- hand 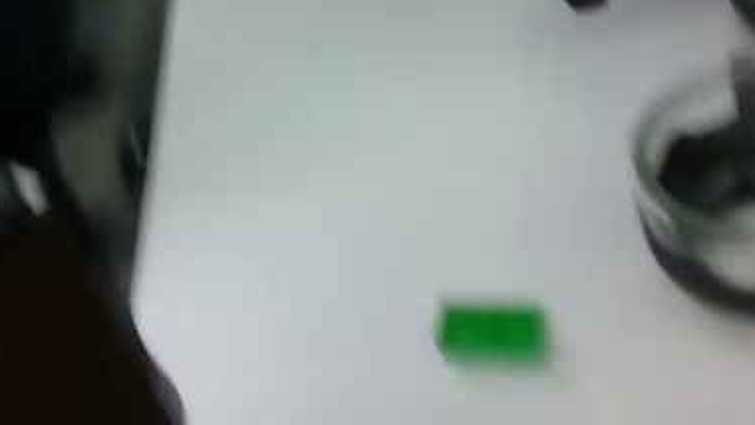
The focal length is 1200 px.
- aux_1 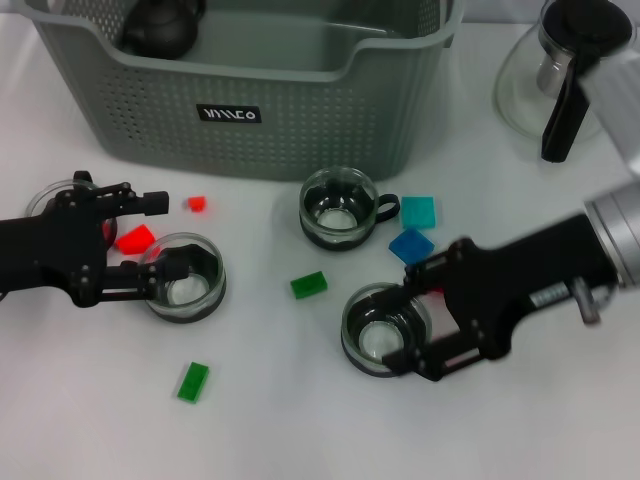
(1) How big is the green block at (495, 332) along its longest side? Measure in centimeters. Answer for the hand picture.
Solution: 3.4 cm
